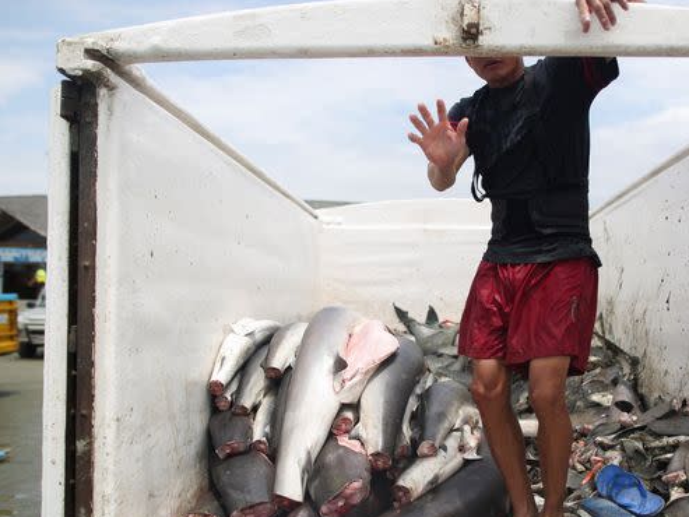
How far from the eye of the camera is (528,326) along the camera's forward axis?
2389mm

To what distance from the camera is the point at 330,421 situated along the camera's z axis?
2.75m

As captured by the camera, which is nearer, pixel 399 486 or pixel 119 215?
pixel 119 215

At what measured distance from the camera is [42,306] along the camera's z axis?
1776 cm

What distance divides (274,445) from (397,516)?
0.66m

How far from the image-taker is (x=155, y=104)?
244 cm

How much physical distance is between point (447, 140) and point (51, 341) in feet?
4.69

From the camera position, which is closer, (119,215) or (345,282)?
(119,215)

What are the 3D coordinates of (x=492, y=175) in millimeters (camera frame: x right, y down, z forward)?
(551, -308, 2605)

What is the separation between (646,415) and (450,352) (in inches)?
51.8

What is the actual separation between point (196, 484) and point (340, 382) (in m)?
0.68

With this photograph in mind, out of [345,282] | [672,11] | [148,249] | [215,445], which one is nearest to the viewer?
[672,11]

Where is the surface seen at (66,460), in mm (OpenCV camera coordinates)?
(-714, 525, 1893)

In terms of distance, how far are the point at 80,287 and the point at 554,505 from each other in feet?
5.15

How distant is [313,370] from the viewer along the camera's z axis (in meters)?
2.95

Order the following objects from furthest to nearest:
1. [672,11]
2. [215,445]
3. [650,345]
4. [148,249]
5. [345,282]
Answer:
[345,282] > [650,345] > [215,445] > [148,249] > [672,11]

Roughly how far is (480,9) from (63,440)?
154 centimetres

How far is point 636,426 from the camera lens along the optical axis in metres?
2.98

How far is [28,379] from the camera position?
501 inches

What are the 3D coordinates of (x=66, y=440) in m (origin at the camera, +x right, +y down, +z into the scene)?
(-0.72, 0.48, 1.90)

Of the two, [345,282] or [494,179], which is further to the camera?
[345,282]

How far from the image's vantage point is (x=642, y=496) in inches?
90.9

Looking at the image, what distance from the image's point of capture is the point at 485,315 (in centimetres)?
254
